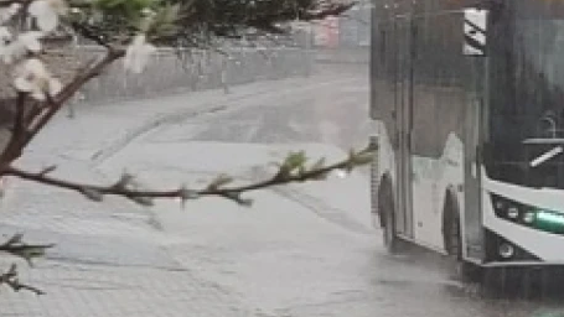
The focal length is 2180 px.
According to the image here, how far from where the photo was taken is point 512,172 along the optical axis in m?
18.5

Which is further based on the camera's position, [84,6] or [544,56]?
[544,56]

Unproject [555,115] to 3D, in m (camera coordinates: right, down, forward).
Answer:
(2.33, -0.36, 18.45)

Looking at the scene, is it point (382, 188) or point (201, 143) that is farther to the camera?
point (201, 143)

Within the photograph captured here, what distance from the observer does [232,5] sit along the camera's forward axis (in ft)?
25.0

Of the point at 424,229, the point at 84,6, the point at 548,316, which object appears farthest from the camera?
the point at 424,229

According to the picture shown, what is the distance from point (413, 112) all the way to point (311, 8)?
14.2 m

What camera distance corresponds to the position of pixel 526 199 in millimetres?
18452

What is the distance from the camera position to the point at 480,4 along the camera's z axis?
18781 millimetres

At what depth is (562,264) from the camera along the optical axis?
1857 cm

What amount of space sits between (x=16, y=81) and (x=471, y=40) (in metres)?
15.6

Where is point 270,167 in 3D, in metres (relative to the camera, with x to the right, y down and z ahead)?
(-0.02, 0.01, 3.20)

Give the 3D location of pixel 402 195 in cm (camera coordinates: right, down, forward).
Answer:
(125, 38, 2267)

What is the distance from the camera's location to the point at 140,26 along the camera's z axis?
298 cm

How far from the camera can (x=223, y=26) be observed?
7803 mm

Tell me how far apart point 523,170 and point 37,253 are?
14913 mm

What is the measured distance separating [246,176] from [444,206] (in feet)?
56.4

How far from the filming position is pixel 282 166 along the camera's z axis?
305cm

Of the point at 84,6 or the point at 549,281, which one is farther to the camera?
the point at 549,281

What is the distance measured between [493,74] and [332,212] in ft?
37.3

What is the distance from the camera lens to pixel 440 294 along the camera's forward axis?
1925cm

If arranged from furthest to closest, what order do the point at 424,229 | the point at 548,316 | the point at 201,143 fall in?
the point at 201,143
the point at 424,229
the point at 548,316

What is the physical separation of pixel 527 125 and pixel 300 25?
10.6m
